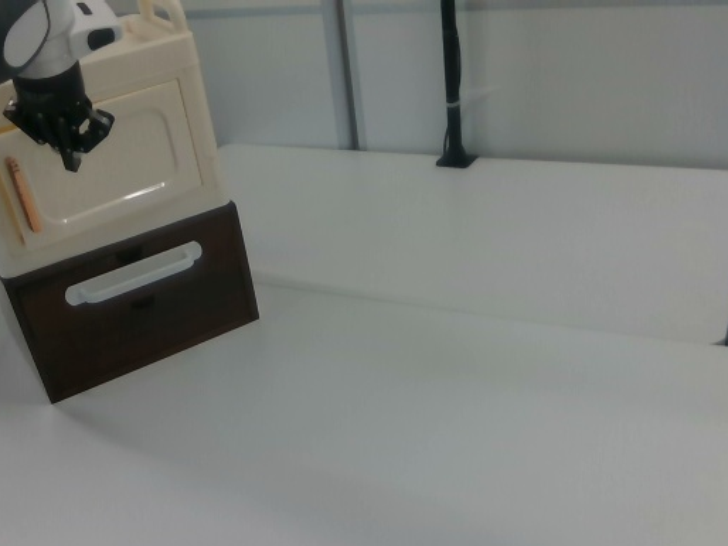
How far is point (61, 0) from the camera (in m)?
0.877
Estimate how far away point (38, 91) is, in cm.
93.5
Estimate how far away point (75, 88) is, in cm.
96.1
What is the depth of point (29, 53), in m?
0.820
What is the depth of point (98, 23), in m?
0.920
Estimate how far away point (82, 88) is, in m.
0.978
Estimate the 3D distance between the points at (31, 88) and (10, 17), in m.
0.157
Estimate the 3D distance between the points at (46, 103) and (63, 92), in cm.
2.3
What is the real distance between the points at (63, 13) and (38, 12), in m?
0.069
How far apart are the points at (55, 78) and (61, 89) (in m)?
0.014
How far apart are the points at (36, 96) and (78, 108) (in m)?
0.054
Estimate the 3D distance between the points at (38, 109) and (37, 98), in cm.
1.7
